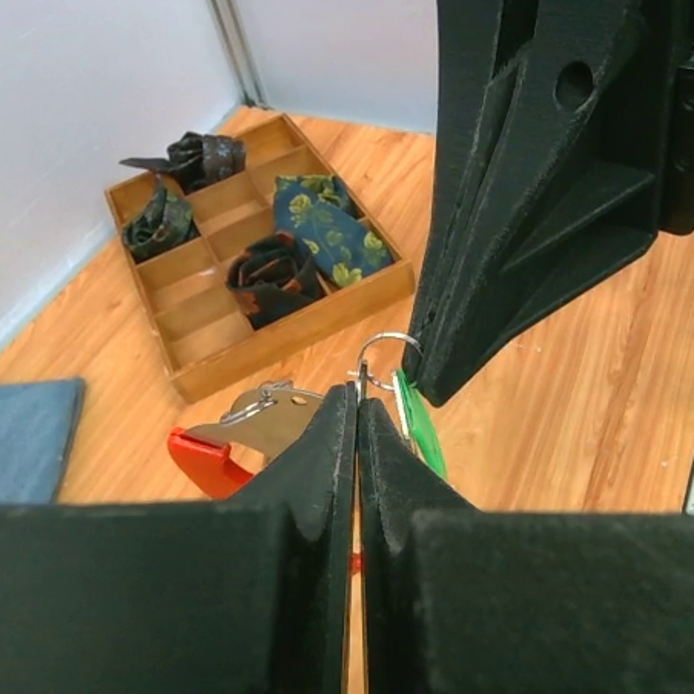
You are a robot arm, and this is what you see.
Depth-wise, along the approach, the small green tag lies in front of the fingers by 8 millimetres.
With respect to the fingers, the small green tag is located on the right.
